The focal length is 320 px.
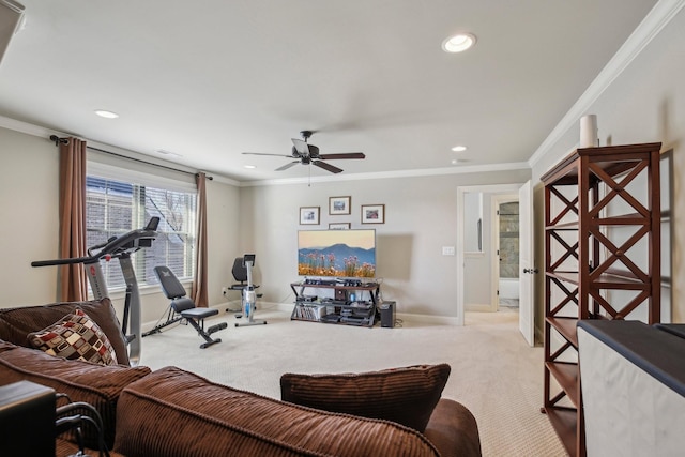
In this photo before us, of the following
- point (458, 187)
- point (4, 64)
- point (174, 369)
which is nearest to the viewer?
point (174, 369)

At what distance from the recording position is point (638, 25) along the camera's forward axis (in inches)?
64.1

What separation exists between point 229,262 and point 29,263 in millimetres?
2957

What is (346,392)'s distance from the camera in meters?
0.87

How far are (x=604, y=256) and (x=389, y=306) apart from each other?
2.83 metres

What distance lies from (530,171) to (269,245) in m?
4.44

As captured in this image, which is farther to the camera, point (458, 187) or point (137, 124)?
point (458, 187)

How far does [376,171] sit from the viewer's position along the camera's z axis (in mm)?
5180

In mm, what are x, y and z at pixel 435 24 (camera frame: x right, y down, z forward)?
(474, -1047, 1631)

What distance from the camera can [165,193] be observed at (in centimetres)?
477

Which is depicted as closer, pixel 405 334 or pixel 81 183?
pixel 81 183

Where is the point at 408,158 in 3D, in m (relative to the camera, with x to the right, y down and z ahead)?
(0.90, -0.95, 4.35)

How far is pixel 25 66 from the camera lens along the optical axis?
81.7 inches

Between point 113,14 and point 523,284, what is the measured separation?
4.58 m

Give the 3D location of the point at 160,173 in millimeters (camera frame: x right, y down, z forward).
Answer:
(-2633, -788, 4594)

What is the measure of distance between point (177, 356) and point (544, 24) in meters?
4.11

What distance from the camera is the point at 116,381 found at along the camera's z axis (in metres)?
0.92

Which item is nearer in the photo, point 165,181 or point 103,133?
point 103,133

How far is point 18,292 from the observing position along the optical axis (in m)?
3.08

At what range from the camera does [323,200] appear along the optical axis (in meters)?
5.61

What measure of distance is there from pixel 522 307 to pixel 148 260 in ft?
16.9

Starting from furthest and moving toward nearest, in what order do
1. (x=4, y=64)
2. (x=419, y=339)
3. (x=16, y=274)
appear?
1. (x=419, y=339)
2. (x=16, y=274)
3. (x=4, y=64)

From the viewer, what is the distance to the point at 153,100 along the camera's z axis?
8.38 feet
